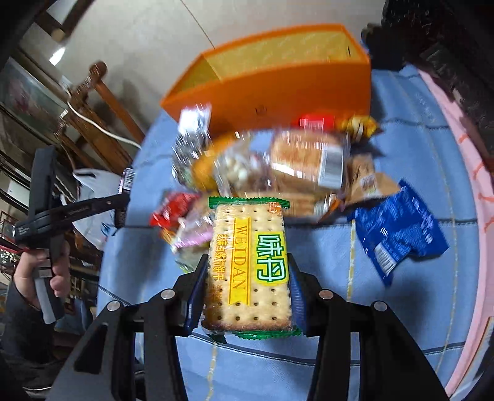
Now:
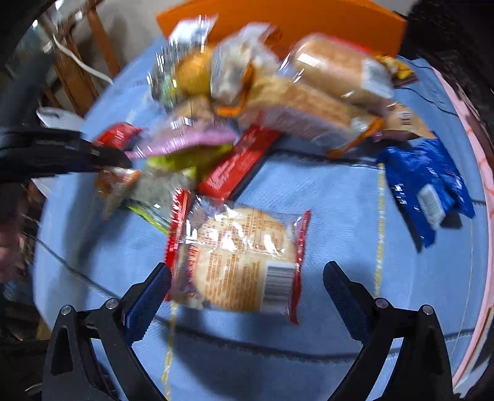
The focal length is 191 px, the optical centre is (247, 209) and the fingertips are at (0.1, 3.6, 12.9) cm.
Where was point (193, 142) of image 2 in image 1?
[212, 236]
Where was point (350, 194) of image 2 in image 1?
[327, 250]
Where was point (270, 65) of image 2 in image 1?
[253, 173]
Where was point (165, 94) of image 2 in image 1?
[189, 182]
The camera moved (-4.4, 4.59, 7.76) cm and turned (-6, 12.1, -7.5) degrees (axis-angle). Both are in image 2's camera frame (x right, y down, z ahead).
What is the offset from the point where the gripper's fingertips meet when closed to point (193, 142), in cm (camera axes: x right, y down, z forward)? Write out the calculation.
In image 1: (212, 236)
Lens distortion: too large to triangulate
Depth ≈ 12.5 cm
Right of the camera ≈ -3.9 cm
Down from the camera ≈ -4.7 cm
From the fingertips = (right, down, depth) - fingertips = (-3.9, -4.7, 12.5) - (0.1, 3.6, 12.9) = (-4.0, -8.3, -0.4) cm
Between the fingers? no
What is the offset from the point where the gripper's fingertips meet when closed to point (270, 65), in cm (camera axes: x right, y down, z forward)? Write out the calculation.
In image 1: (253, 173)
Lens distortion: too large to triangulate
Depth ≈ 10.9 cm
Right of the camera ≈ 1.6 cm
Down from the camera ≈ -10.5 cm
From the fingertips = (right, down, depth) - fingertips = (1.6, -10.5, 10.9) - (0.1, 3.6, 12.9) = (1.5, -14.1, -2.0) cm
Between the fingers? no
